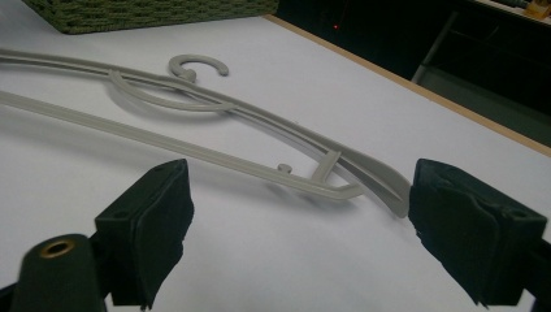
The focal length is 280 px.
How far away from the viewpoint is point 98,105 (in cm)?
23.3

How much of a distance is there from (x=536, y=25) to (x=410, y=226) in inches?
42.61

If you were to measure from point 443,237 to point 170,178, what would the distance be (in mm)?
78

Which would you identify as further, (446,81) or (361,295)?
(446,81)

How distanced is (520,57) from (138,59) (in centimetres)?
166.1

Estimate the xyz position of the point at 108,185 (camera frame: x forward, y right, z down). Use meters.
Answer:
(0.178, -0.105, 0.019)

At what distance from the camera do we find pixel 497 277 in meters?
0.064

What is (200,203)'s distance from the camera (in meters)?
0.184

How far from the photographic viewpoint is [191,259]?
155 mm

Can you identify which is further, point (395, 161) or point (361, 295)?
point (395, 161)

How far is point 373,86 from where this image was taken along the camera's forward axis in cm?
39.7

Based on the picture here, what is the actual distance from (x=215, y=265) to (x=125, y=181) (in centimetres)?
8.3

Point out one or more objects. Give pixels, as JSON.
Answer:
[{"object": "hanger", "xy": [215, 130]}]

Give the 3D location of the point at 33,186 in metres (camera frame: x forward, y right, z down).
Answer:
(0.165, -0.143, 0.018)

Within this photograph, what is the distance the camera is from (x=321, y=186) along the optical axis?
0.657ft

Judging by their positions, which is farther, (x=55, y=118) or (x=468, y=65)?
(x=468, y=65)

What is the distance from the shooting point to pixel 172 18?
40.0 centimetres

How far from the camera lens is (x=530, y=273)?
0.062m
